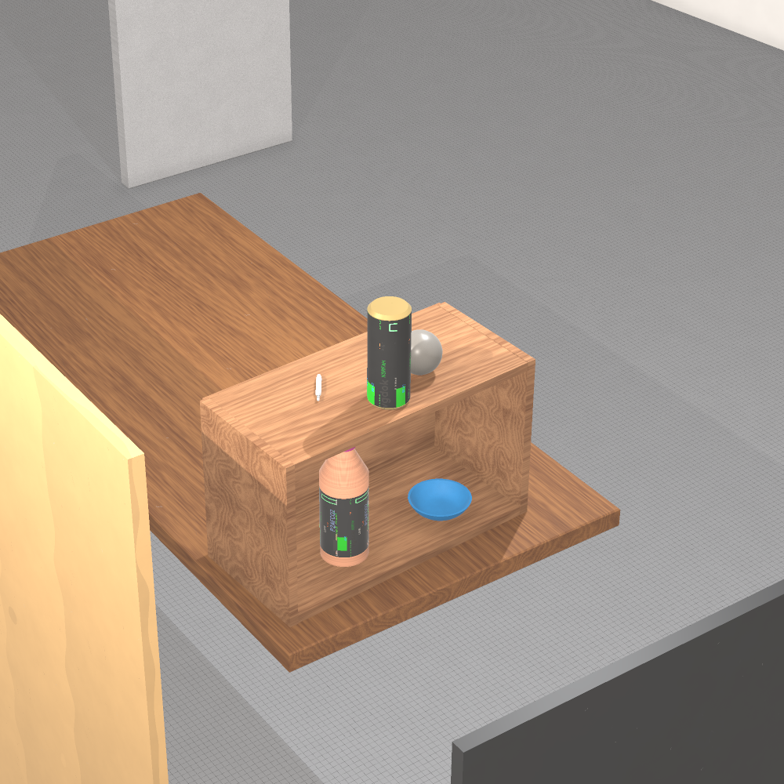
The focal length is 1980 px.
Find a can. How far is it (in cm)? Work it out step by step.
Position in the image: (389, 352)
Opposite edges: (389, 296), (389, 409)
Size in pixels = 409 − 296 = 113 px
Physical size ≈ 14.0 cm
Depth = focal length × physical size / size in pixels = 1980 × 14.0 / 113 = 245.3 cm
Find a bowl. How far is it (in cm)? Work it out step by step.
Position in the image: (439, 499)
Opposite edges: (408, 499), (471, 499)
Size in pixels = 471 − 408 = 63 px
Physical size ≈ 8.3 cm
Depth = focal length × physical size / size in pixels = 1980 × 8.3 / 63 = 260.9 cm
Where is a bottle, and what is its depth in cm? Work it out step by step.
Position in the image: (344, 509)
Opposite edges: (319, 506), (368, 506)
Size in pixels = 368 − 319 = 49 px
Physical size ≈ 6.2 cm
Depth = focal length × physical size / size in pixels = 1980 × 6.2 / 49 = 250.5 cm
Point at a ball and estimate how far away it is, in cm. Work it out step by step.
Position in the image: (424, 352)
Opposite edges: (426, 331), (426, 373)
Size in pixels = 373 − 331 = 42 px
Physical size ≈ 5.2 cm
Depth = focal length × physical size / size in pixels = 1980 × 5.2 / 42 = 245.1 cm
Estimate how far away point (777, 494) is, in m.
4.062
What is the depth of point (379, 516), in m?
2.615
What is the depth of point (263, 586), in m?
2.462
